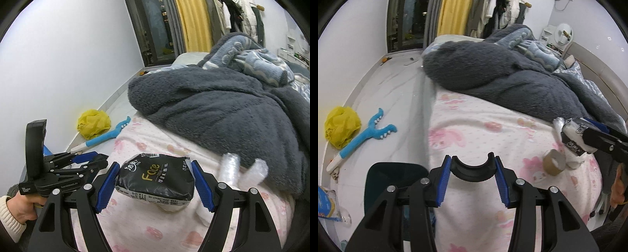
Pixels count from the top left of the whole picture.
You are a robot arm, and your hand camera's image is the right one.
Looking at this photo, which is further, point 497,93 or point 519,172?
point 497,93

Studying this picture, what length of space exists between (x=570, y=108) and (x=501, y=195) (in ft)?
0.989

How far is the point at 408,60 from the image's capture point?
134.4 cm

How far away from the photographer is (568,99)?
244mm

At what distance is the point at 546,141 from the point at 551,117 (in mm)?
67

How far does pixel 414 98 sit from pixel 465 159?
876 mm

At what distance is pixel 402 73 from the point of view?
1.092 m

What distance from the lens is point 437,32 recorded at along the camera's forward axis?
125.2 cm

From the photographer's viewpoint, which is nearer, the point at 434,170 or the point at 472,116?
the point at 434,170

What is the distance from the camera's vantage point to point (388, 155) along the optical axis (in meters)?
0.545

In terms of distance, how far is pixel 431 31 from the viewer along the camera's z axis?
1205 mm

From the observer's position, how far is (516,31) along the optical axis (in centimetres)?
37.0

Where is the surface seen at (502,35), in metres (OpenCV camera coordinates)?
(0.135, -0.414, 0.394)

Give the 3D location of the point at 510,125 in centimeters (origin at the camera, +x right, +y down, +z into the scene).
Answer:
(6.9, -0.6, 21.1)

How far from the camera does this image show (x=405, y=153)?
1.902 ft

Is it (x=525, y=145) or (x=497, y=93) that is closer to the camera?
(x=525, y=145)

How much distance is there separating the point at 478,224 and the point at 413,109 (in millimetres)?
841
